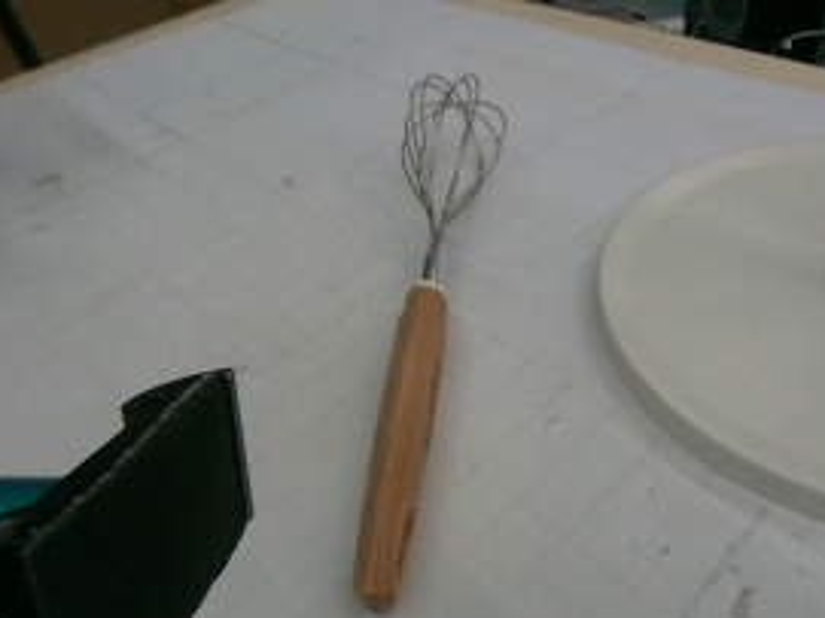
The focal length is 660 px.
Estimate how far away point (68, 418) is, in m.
0.25
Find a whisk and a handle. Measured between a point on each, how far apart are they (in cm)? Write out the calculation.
Whisk: pixel (452, 138), depth ≈ 37.9 cm
Handle: pixel (403, 430), depth ≈ 20.6 cm
Offset across the image ≈ 15.0 cm
Depth offset = 37.9 − 20.6 = 17.3 cm
Distance = √(offset across the image² + depth offset²) = √(15.0² + 17.3²) = 22.9 cm
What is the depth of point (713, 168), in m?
0.31
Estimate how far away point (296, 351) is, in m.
0.27
